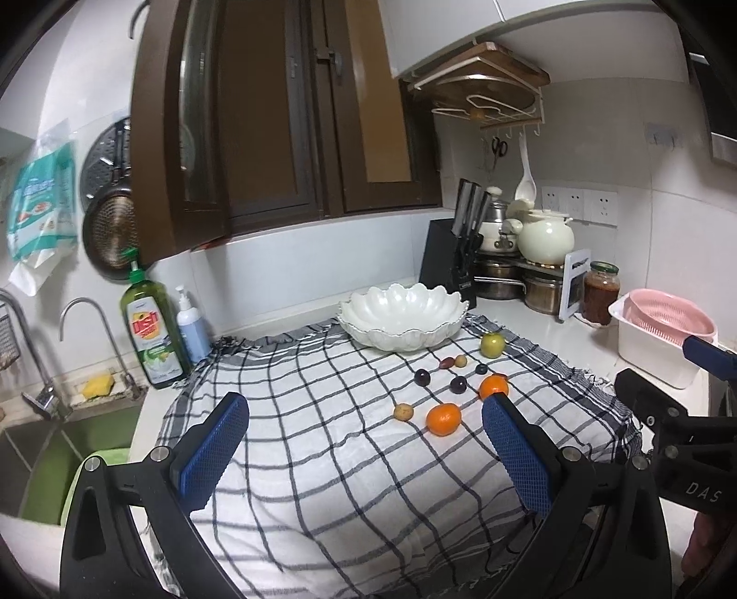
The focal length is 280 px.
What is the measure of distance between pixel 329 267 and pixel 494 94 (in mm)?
603

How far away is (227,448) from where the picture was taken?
8.6 centimetres

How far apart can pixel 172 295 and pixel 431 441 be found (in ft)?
1.97

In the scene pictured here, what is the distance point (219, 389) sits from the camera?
0.48 metres

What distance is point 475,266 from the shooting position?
0.76 metres

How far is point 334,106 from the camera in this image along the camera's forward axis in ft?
2.07

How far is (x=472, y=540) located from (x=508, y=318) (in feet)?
1.81

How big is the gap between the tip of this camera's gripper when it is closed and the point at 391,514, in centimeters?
20.7

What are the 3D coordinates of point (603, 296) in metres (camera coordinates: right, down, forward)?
(0.568, -0.041, 0.498)

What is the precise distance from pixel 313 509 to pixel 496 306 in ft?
2.17

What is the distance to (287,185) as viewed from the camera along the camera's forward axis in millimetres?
733

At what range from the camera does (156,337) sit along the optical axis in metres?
0.45

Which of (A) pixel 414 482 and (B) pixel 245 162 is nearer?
(A) pixel 414 482

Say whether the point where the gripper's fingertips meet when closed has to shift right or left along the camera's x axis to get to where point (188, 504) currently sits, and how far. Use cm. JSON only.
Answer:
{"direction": "left", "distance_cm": 5.0}

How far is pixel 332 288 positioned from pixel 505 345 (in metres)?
0.45

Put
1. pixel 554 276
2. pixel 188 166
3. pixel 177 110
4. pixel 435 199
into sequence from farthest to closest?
pixel 435 199, pixel 554 276, pixel 188 166, pixel 177 110

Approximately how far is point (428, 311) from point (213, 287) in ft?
1.69

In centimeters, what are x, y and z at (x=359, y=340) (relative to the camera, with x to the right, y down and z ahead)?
(-1.2, 5.3, 54.6)

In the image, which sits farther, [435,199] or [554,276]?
[435,199]

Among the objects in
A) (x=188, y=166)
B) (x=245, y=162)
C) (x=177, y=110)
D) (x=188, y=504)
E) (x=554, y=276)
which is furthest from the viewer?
(x=245, y=162)

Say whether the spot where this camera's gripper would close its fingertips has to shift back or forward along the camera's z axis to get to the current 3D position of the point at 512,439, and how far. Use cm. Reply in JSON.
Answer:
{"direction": "back", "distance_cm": 4.9}

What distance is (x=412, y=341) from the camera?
1.648 ft

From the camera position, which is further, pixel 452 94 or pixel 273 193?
pixel 273 193

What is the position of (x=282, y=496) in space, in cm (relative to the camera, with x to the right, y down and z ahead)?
(-9.6, 21.1, 26.8)

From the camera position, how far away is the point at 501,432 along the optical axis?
0.09 m

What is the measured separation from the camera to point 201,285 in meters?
0.57

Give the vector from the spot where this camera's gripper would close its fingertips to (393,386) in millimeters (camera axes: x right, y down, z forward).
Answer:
(46, 86, 324)
